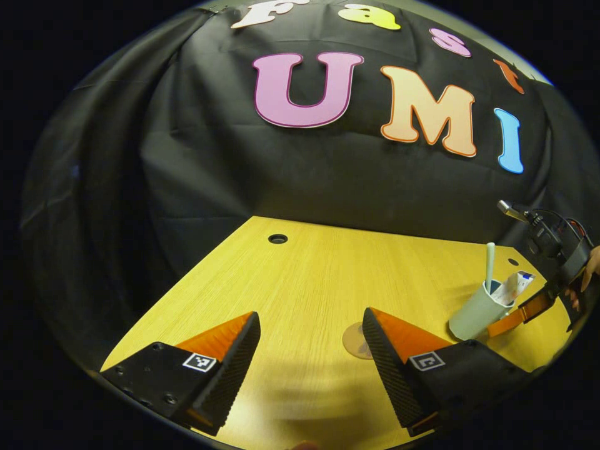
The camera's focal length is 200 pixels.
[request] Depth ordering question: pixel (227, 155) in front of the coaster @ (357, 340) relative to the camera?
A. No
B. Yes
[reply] A
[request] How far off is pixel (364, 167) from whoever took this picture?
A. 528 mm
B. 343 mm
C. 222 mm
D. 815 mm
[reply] A
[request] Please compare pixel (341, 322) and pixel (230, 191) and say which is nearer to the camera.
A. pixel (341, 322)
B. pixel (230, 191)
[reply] A
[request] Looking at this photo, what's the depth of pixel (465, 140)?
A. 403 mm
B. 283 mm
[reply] A
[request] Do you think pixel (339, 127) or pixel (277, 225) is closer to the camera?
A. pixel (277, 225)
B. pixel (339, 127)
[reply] B
